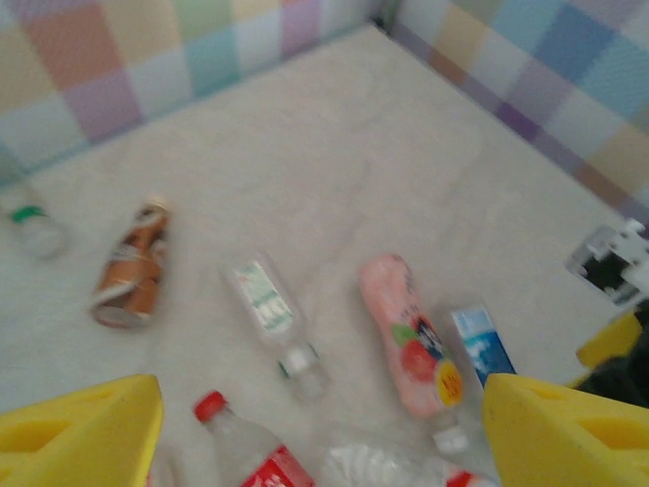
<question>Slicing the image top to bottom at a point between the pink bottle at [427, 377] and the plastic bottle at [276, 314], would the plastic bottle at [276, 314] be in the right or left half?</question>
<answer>Left.</answer>
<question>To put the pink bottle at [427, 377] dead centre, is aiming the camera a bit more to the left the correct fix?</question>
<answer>No.</answer>
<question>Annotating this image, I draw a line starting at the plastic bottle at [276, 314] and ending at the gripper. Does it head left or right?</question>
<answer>Right.</answer>
